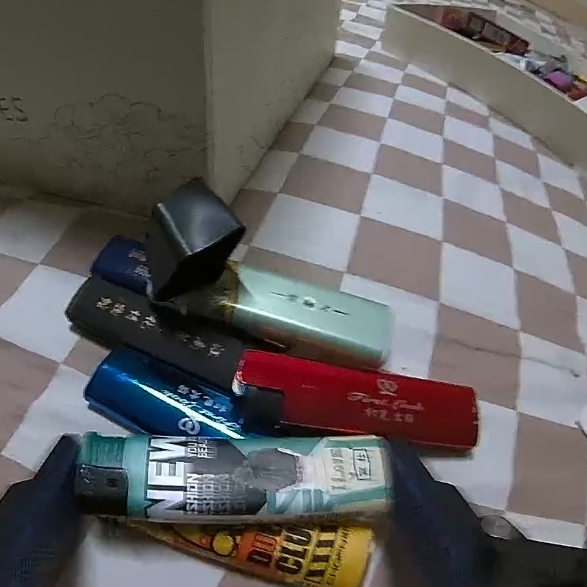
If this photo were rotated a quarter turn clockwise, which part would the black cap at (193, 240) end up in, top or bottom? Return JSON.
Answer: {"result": "top"}
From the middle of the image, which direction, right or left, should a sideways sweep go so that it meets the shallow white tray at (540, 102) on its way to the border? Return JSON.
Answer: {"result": "right"}
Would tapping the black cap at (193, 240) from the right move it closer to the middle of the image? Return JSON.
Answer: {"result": "no"}
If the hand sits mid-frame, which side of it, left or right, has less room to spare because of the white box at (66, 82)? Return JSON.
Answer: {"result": "left"}
